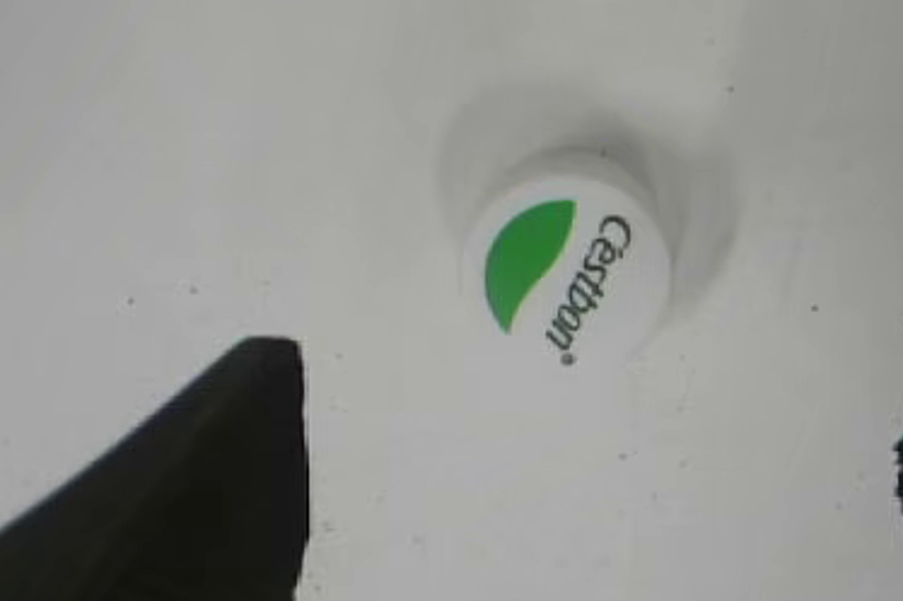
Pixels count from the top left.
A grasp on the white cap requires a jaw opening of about 2.9cm.
